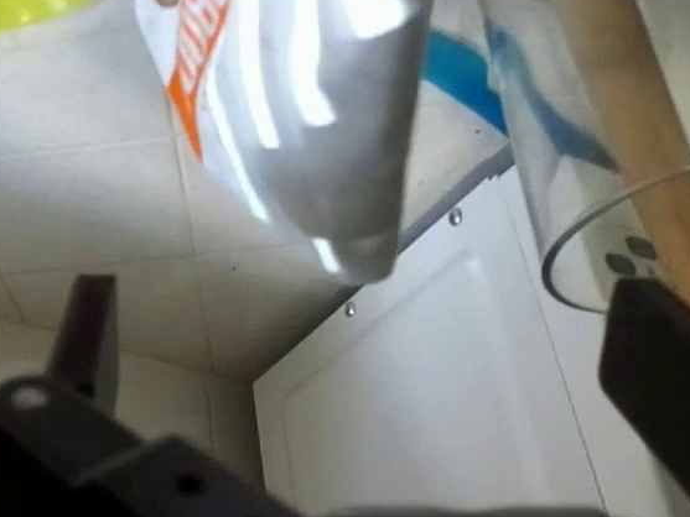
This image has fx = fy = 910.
Query: Give a pixel on a packet, and its distance along the optical axis in cm.
Result: (310, 3), 12.2 centimeters
